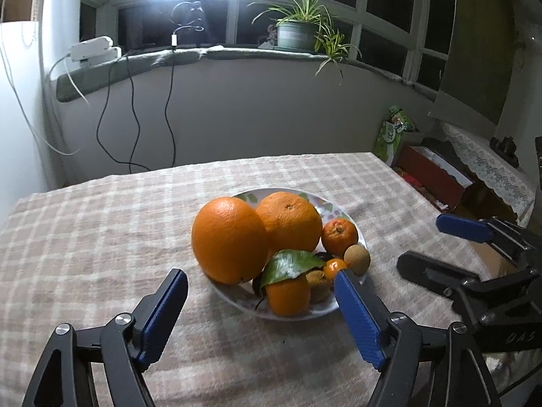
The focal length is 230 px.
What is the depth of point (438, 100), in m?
0.783
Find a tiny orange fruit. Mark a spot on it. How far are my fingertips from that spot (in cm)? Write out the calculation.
Where the fingertips would meet: at (260, 271), depth ≈ 13.1 cm
Tiny orange fruit: at (339, 234), depth ≈ 22.0 cm
Forward = object depth - fingertip depth = 22.0 - 13.1 = 8.9 cm
Right of the fingertips ≈ 7.8 cm
Down from the fingertips ≈ -1.1 cm
Distance = √(forward² + right² + down²) = √(8.9² + 7.8² + (-1.1)²) = 11.9 cm
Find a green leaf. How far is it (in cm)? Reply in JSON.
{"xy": [287, 264], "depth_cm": 17.0}
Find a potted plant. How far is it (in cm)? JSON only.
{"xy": [300, 26], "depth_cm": 54.3}
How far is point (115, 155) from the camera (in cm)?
55.1
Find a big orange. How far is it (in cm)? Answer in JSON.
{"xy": [228, 232], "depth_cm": 16.8}
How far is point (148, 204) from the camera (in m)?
0.306
